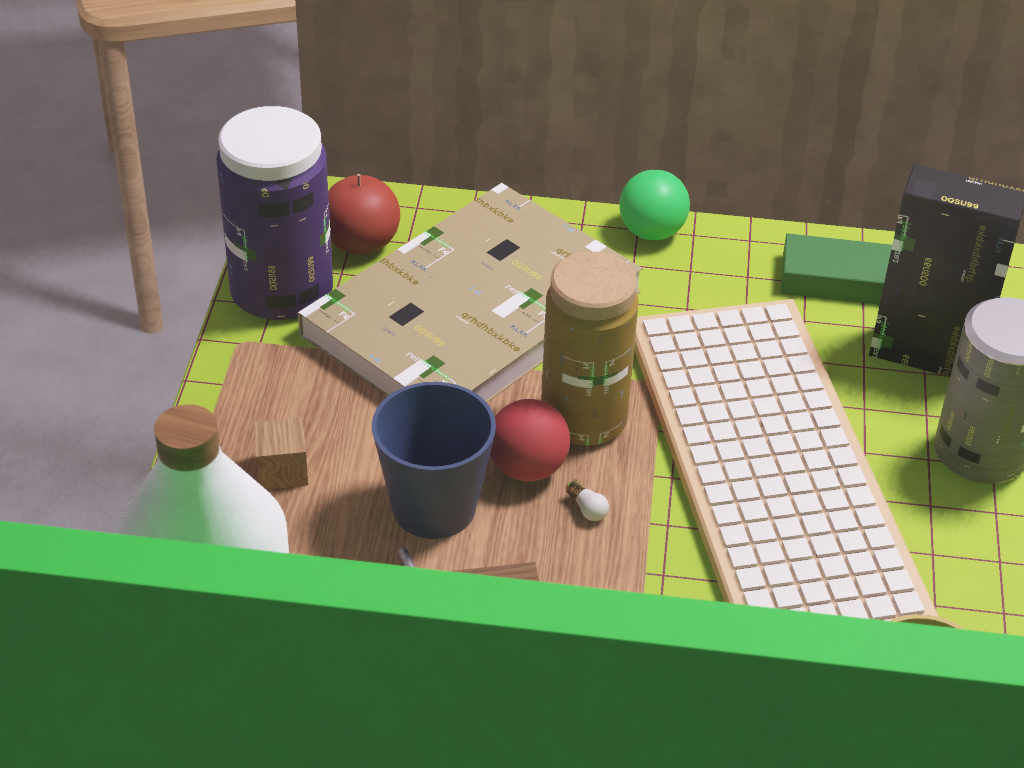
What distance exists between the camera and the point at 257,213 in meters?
1.354

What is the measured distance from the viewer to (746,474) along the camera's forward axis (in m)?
1.305

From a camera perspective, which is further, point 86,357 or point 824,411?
point 86,357

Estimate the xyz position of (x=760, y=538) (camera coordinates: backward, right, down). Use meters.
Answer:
(-1.264, 0.165, 0.103)

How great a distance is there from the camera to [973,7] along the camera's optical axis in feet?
5.281

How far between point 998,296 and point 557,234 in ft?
1.116

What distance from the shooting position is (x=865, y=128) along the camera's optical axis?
1.708 m

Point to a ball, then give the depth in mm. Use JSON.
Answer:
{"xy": [529, 440], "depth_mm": 1279}

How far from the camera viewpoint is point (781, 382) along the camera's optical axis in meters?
1.372

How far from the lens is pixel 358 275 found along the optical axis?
143.4cm

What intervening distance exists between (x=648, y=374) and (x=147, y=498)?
20.89 inches

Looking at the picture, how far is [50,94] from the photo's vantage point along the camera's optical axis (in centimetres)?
273.9

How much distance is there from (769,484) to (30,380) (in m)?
1.271

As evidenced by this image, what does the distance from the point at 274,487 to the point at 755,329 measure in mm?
377

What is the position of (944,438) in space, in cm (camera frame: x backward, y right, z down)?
(-132.4, 30.1, 3.8)

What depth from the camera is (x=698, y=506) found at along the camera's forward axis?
128.8cm

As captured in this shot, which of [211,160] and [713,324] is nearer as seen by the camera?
[713,324]

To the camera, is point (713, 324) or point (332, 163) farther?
point (332, 163)
